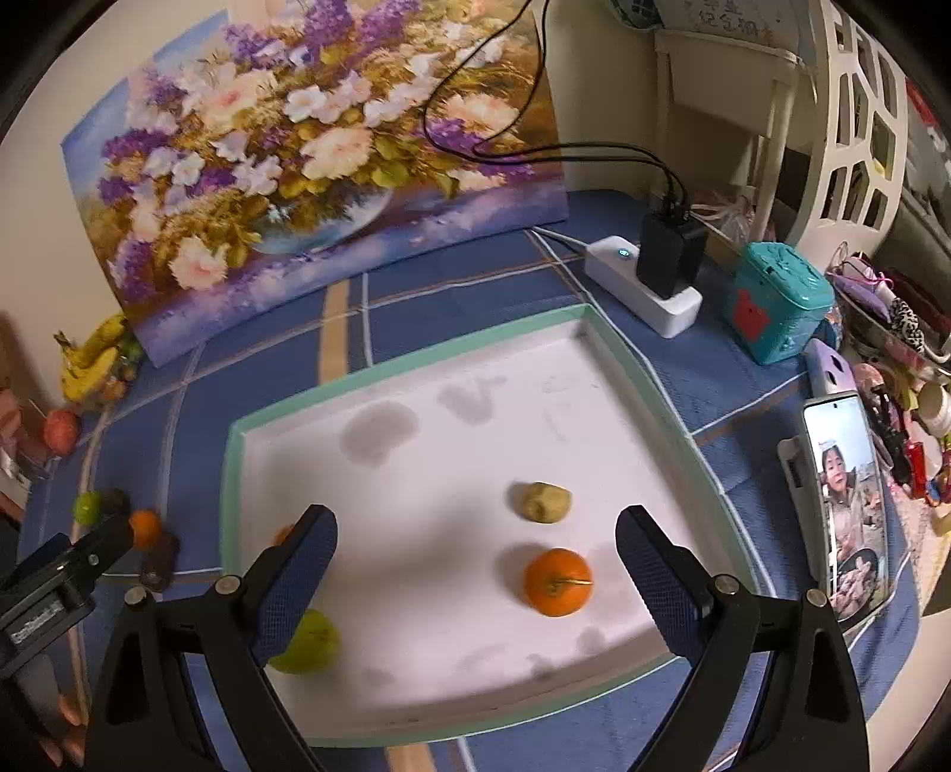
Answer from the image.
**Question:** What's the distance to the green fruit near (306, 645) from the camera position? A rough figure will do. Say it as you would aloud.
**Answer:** fifteen centimetres

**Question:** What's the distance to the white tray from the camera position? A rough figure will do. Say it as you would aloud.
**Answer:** twenty-three centimetres

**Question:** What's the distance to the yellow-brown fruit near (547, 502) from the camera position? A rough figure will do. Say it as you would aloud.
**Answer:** nineteen centimetres

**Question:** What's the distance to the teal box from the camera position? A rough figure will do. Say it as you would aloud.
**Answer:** twenty centimetres

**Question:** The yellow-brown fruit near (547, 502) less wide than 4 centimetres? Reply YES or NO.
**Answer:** YES

